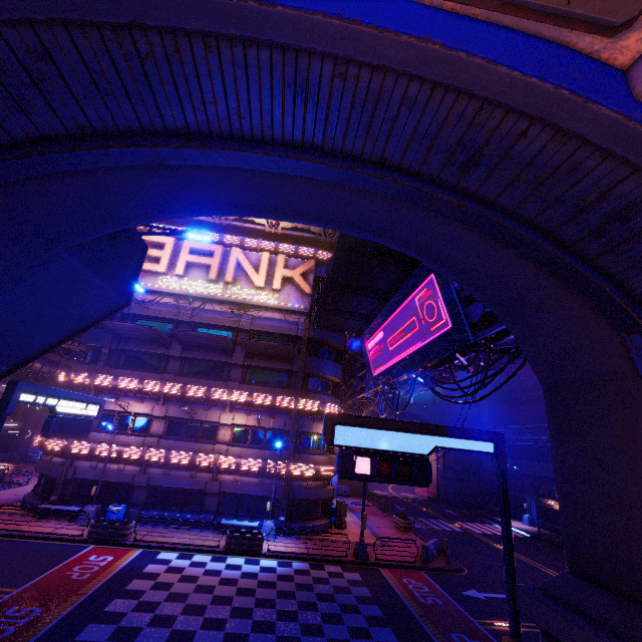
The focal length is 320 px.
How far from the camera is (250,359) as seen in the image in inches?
1044

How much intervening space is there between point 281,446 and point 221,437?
467 cm

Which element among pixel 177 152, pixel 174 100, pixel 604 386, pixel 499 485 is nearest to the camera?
pixel 174 100

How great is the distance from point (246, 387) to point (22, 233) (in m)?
20.3

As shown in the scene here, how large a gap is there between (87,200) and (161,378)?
68.8 ft

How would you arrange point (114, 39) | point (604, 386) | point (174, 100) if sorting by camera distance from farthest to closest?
point (604, 386) > point (174, 100) > point (114, 39)

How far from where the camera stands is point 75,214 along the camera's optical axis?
7074mm

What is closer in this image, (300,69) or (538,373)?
(300,69)

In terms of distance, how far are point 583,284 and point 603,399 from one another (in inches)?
98.9

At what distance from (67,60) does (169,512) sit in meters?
25.9

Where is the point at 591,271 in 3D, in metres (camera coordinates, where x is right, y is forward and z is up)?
(4.80, 5.70, 0.88)

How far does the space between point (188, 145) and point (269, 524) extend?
23170mm

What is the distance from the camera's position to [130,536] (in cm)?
1880

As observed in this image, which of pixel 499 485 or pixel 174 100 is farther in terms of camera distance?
pixel 499 485

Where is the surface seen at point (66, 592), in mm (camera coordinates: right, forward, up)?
(-10156, 12820, -10837)

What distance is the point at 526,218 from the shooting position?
582 centimetres

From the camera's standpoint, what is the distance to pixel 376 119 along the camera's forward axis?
5.16 metres

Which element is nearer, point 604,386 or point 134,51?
point 134,51

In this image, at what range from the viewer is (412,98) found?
474 centimetres

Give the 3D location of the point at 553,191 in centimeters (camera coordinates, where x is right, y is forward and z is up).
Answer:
(376, 520, 210)

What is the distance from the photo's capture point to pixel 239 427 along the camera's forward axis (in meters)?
25.2

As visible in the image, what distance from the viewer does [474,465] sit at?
1853 inches

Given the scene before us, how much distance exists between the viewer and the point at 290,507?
23656 mm
